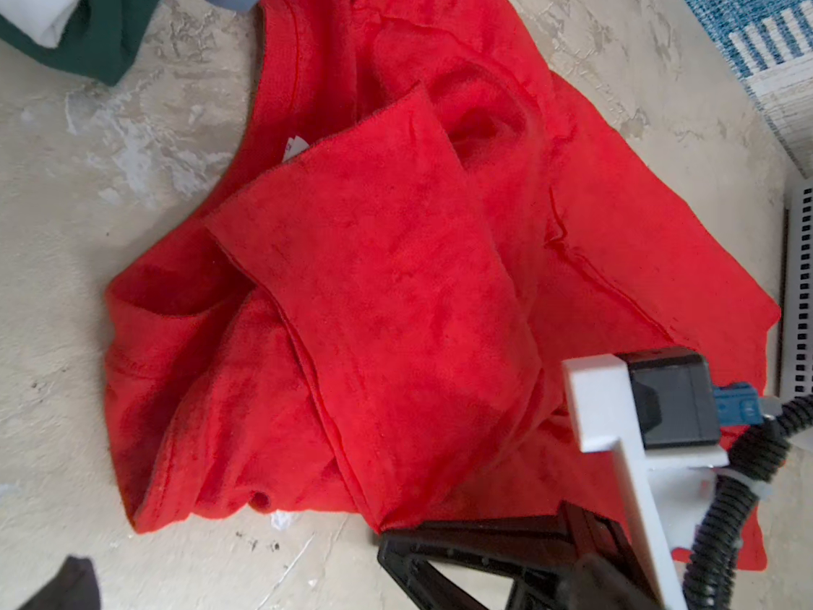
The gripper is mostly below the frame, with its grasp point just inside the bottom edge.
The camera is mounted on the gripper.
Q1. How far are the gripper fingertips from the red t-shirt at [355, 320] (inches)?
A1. It's 4.6in.

